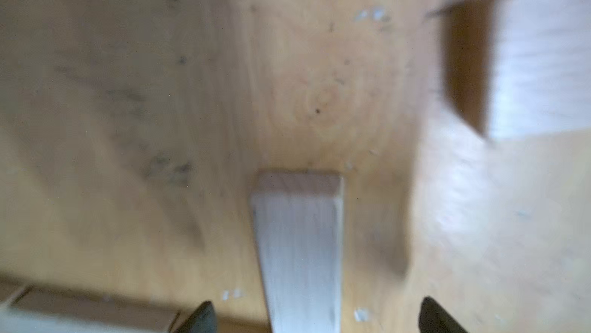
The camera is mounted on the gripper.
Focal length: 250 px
What lateral correction lines the TCP up with the plain plank seen at (296, 201)? Report lengths in mm. Roughly is fine.
Answer:
4 millimetres to the left.
How far off is the plain plank seen at (296, 201) from whoever took this picture?
[A] 125 millimetres [B] 76 millimetres
Answer:
[B]
